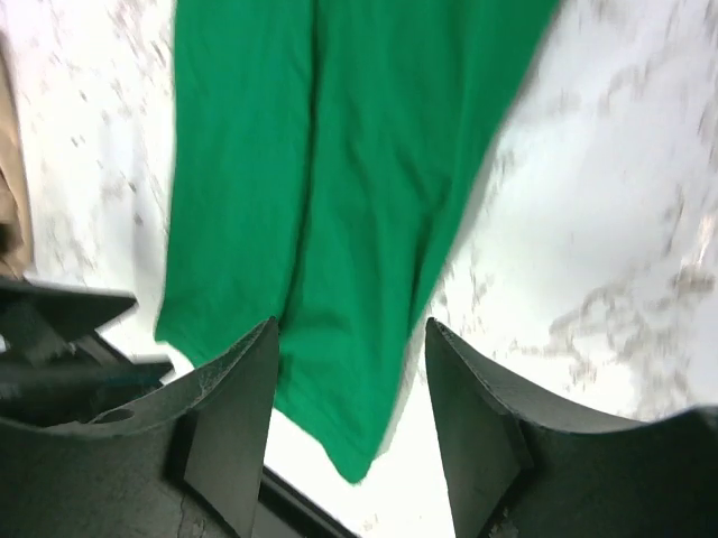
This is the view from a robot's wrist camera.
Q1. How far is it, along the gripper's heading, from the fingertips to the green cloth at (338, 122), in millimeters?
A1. 104

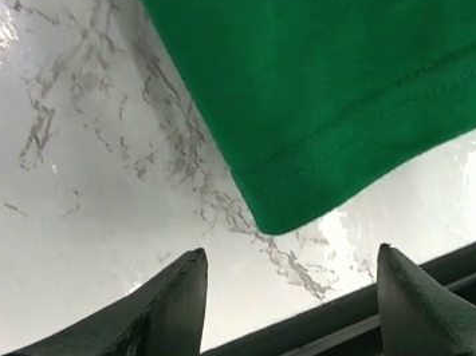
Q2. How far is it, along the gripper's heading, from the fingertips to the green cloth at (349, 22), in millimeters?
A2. 36

